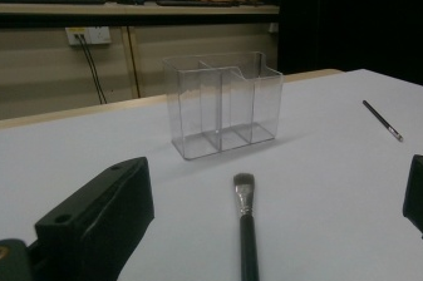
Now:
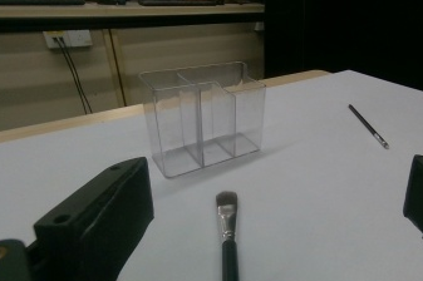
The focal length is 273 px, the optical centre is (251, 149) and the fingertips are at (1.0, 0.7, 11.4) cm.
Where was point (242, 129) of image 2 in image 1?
[259, 120]
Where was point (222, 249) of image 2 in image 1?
[240, 223]
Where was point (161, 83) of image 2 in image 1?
[184, 66]
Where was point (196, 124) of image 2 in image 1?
[216, 111]
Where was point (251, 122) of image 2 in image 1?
[268, 113]
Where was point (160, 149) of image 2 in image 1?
[180, 133]
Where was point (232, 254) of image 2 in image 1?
[250, 227]
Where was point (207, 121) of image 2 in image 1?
[226, 110]
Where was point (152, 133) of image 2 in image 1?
[173, 117]
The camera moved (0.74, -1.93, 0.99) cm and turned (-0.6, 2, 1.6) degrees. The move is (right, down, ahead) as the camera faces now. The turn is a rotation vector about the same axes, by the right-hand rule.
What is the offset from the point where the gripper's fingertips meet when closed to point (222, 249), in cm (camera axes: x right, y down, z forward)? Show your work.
In image 1: (240, 223)
Lens distortion: small
Without the rotation = (240, 223) rotated by (0.6, -2, -1.6) degrees = (233, 220)
Parallax in y = 220 − 249 = -29 px
Pixels from centre = 220 − 149 = 71 px
Depth = (focal length × move down − pixels from centre × move ahead) / parallax = (273 × (-1.93) − 71 × 0.99) / (-29) = (-526.89 − 70.29) / (-29) = -597.18 / (-29) = 20.6 cm
Right of the camera = (x − centre x) × depth / focal length = (222 − 251) × 20.6 / 273 = -2.2 cm
Down from the camera = (y − centre y) × depth / focal length = (249 − 149) × 20.6 / 273 = 7.5 cm
Offset = (right, down, depth) − fingertips = (-2.2, 7.5, 20.6) − (1.0, 0.7, 11.4) = (-3.2, 6.8, 9.2) cm
If I closed now, would that point be between the fingertips? no
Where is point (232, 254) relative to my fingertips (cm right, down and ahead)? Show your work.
In image 1: (250, 227)
Lens distortion: small
Without the rotation = (250, 227) rotated by (0.6, -2, -1.6) degrees = (243, 224)
Parallax in y = 224 − 254 = -30 px
Pixels from centre = 224 − 149 = 75 px
Depth = (focal length × move down − pixels from centre × move ahead) / parallax = (273 × (-1.93) − 75 × 0.99) / (-30) = (-526.89 − 74.25) / (-30) = -601.14 / (-30) = 20.0 cm
Right of the camera = (x − centre x) × depth / focal length = (232 − 251) × 20.0 / 273 = -1.4 cm
Down from the camera = (y − centre y) × depth / focal length = (254 − 149) × 20.0 / 273 = 7.7 cm
Offset = (right, down, depth) − fingertips = (-1.4, 7.7, 20.0) − (1.0, 0.7, 11.4) = (-2.4, 7.0, 8.6) cm
If I closed now, would that point be between the fingertips? no
